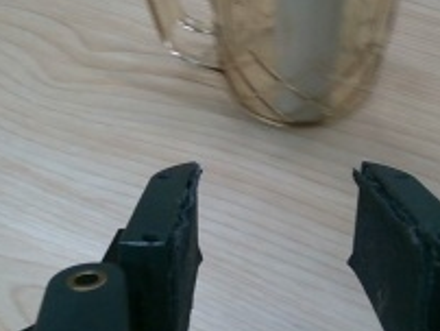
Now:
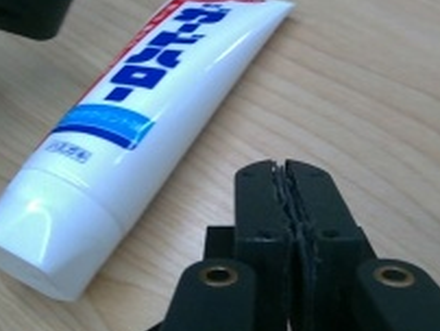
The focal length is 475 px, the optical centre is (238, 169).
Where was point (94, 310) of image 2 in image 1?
out of view
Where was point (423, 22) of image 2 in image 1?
out of view
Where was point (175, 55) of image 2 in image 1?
out of view
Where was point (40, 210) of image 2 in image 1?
out of view
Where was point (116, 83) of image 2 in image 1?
out of view
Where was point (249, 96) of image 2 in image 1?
out of view
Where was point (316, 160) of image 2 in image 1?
out of view
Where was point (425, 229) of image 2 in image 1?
[8, 88]
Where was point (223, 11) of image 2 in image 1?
out of view
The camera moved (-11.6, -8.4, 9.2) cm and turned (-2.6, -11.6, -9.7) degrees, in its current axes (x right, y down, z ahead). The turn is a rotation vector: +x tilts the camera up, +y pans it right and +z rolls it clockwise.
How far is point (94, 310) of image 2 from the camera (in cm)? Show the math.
Match in image 1: out of view, so can't triangulate
Depth ~ 15.3 cm
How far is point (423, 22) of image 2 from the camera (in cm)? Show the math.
Match in image 1: out of view, so can't triangulate
Depth ~ 20.5 cm
